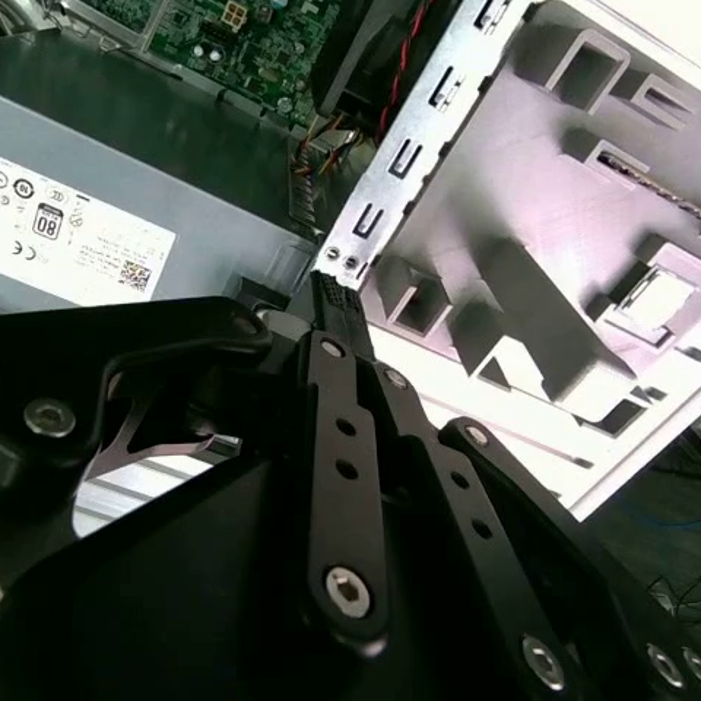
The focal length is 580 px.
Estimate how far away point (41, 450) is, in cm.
7.0
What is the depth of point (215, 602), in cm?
6.5
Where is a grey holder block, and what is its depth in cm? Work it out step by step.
Pixel: (577, 64)
Opposite edges: (536, 40), (614, 87)
Size in pixels = sqrt((614 - 536)^2 + (87 - 40)^2) = 91 px
Actual size: about 4.8 cm
Distance = focal length * actual size / size in pixels = 580 * 4.8 / 91 = 30.6 cm
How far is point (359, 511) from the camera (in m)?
0.077
